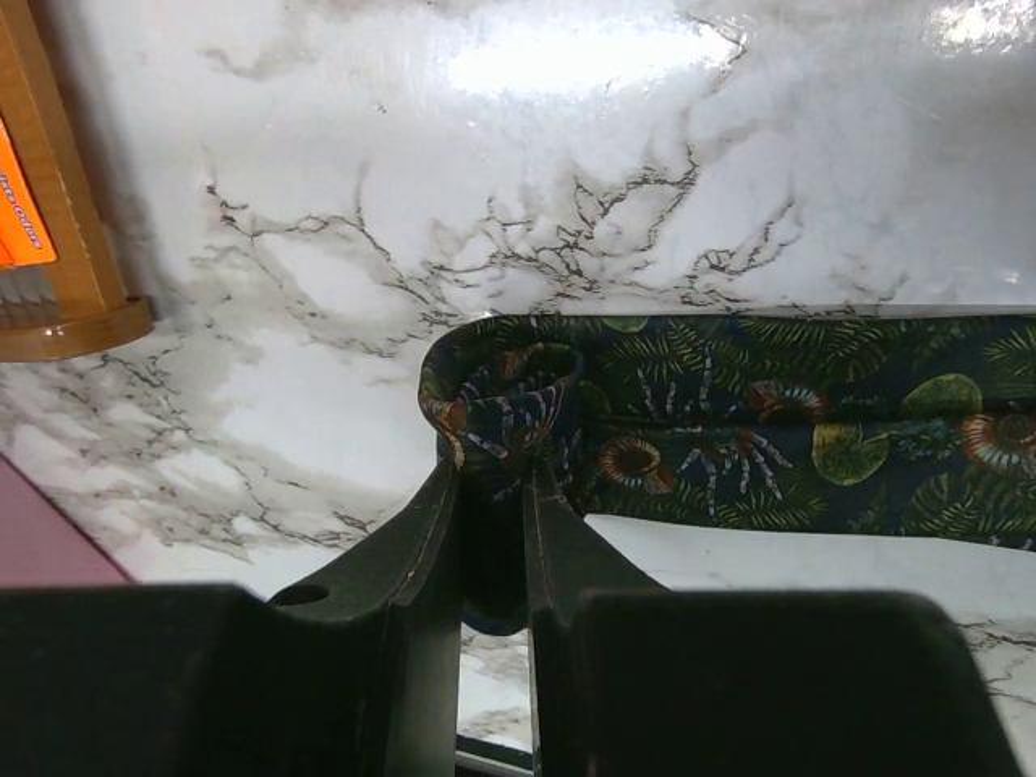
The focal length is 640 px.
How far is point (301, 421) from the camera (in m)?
0.225
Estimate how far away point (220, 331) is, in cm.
22.0
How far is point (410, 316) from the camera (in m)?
0.194
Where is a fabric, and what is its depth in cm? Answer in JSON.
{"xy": [729, 421], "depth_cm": 17.1}
